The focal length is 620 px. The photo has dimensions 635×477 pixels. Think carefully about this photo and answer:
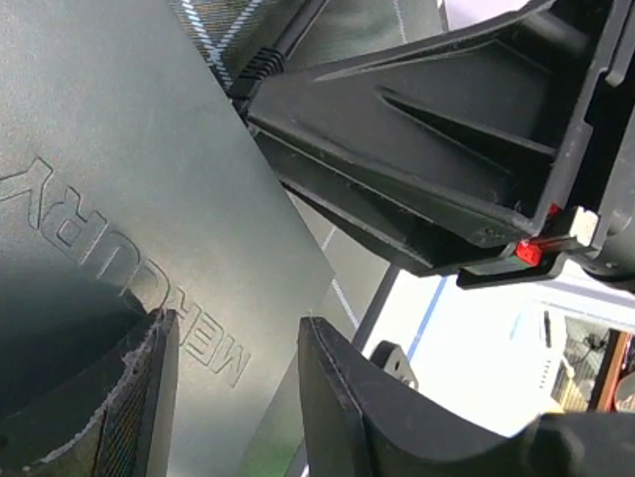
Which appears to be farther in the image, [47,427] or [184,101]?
[184,101]

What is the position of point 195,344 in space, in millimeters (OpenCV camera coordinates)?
(-33, 28, 163)

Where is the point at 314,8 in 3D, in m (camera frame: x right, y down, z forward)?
(-0.001, -0.074, 0.199)

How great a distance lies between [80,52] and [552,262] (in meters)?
0.131

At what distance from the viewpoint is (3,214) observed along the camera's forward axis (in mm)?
105

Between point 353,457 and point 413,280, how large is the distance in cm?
29.2

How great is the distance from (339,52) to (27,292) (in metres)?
0.162

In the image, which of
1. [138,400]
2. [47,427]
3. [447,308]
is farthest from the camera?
[447,308]

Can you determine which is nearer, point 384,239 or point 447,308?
point 384,239

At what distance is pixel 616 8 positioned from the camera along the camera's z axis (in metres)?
0.180

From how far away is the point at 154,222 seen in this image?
139 millimetres

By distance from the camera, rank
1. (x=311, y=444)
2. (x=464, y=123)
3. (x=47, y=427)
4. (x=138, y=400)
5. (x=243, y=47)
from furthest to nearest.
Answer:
(x=243, y=47) → (x=464, y=123) → (x=311, y=444) → (x=138, y=400) → (x=47, y=427)

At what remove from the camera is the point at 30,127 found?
0.106 metres

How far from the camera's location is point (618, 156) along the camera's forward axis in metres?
0.171

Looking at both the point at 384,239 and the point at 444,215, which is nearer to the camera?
the point at 444,215

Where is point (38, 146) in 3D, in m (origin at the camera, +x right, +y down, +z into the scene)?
(-0.051, -0.017, 0.108)

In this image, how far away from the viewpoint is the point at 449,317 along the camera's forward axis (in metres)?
0.432

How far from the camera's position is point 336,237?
27.2cm

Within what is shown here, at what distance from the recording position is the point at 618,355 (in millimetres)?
2564

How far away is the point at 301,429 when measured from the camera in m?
0.289

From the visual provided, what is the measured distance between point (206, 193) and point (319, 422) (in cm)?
6.9

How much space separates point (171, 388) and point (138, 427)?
0.139 feet

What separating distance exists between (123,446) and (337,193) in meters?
0.126
